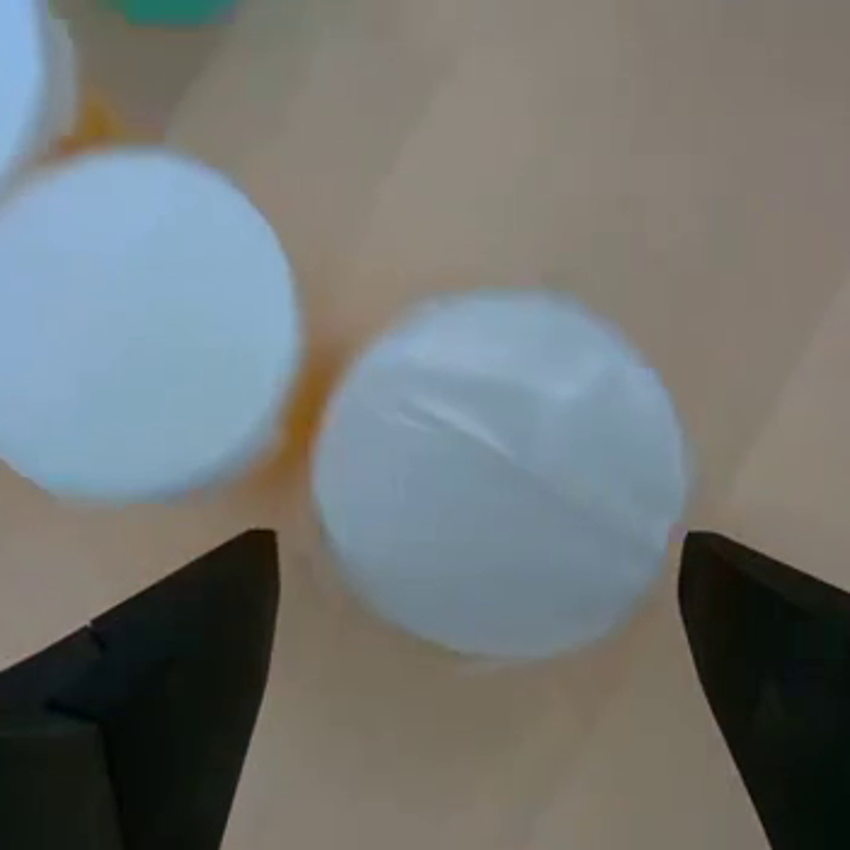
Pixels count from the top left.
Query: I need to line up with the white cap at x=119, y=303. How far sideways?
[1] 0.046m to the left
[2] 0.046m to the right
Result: 1
